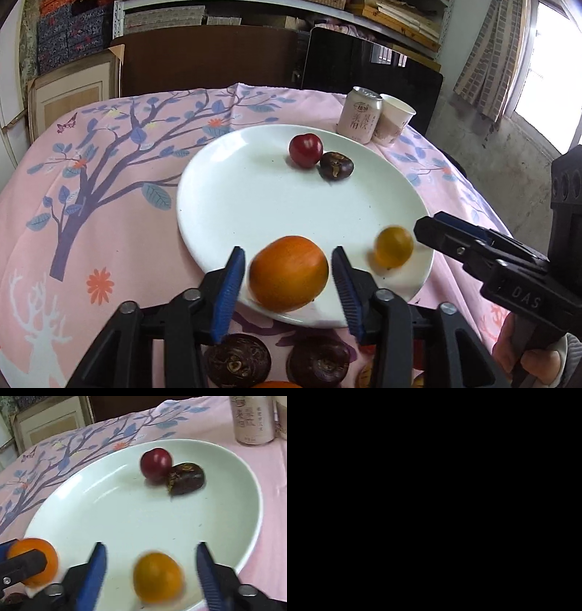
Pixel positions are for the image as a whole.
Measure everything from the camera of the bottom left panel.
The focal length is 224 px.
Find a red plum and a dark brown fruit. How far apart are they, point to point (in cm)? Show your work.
Red plum: pixel (155, 464), depth ~ 26.3 cm
Dark brown fruit: pixel (185, 479), depth ~ 23.9 cm
Offset in the image plane ~ 3.6 cm
Depth offset = 26.3 - 23.9 = 2.4 cm
Total distance = sqrt(offset in the image plane**2 + depth offset**2) = sqrt(3.6**2 + 2.4**2) = 4.3 cm
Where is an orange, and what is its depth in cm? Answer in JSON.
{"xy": [50, 562], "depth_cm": 17.2}
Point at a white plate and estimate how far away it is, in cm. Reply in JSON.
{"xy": [85, 505], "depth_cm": 28.8}
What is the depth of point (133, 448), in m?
0.319
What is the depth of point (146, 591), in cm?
14.4
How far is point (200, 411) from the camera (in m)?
0.430
